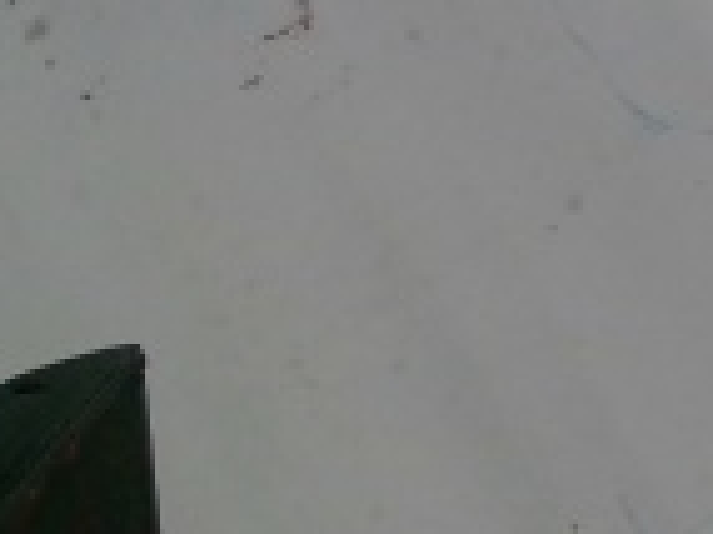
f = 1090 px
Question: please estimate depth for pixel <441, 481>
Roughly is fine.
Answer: 25 centimeters.

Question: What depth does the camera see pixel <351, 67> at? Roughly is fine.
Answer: 28 centimeters.

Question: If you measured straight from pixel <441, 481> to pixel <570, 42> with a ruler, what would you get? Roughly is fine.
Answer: 11 centimeters.

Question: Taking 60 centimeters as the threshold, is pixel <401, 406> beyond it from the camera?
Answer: No.

